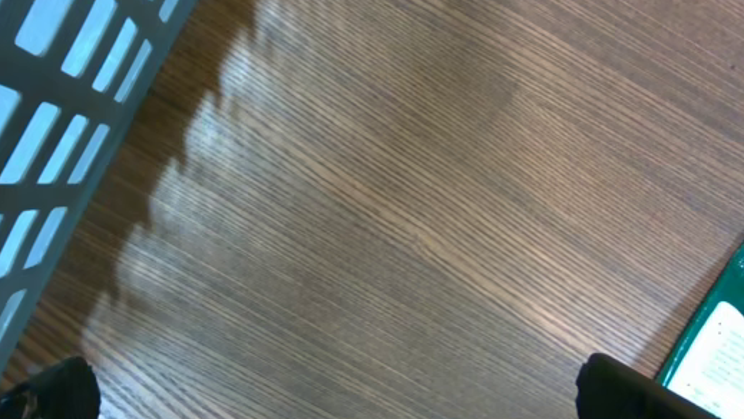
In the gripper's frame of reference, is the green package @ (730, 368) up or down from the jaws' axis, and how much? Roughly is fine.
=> 4 inches down
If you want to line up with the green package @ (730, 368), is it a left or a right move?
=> right
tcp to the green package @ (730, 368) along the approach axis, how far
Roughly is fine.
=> 4 inches
